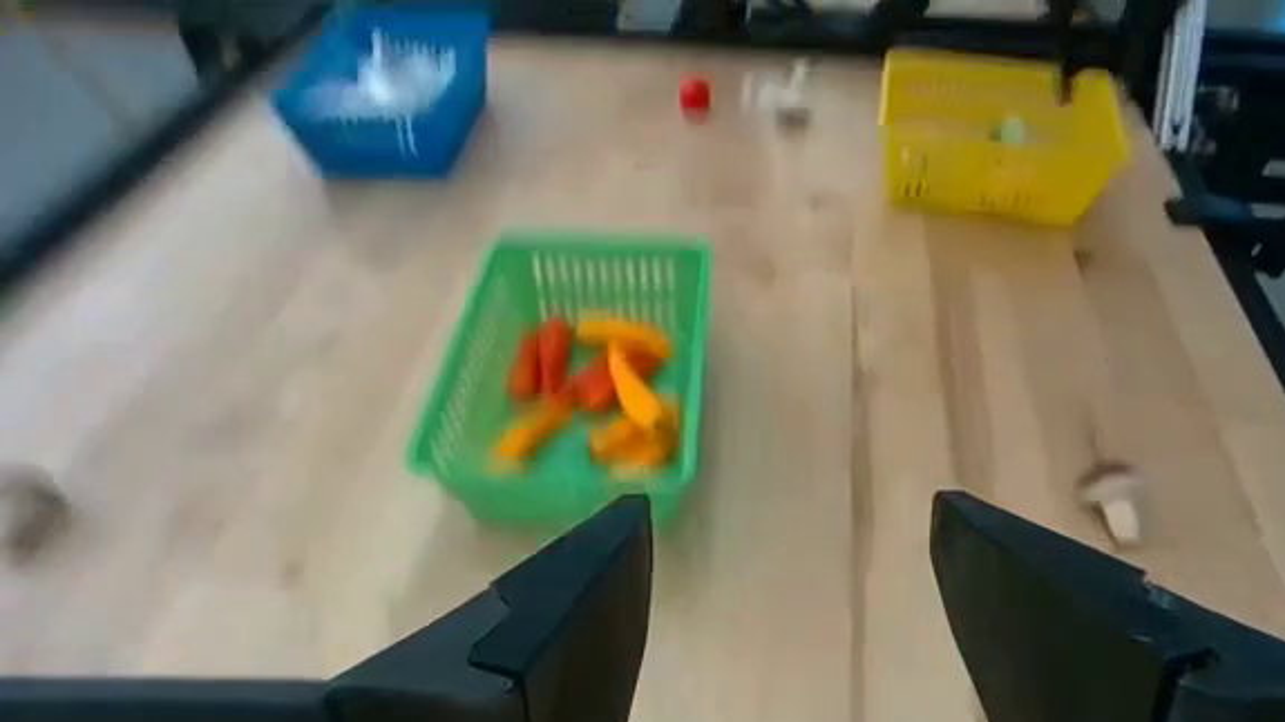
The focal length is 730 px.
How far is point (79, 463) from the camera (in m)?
0.34
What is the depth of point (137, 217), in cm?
47.0
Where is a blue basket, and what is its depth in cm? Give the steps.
Position in the image: (360, 148)
Edge pixels: (273, 93), (483, 93)
Span in the image = 483 - 273 = 210 px
True span ≈ 13.9 cm
Depth = focal length · true span / span in the image = 730 · 13.9 / 210 = 48.3 cm
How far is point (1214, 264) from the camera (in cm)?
45.3
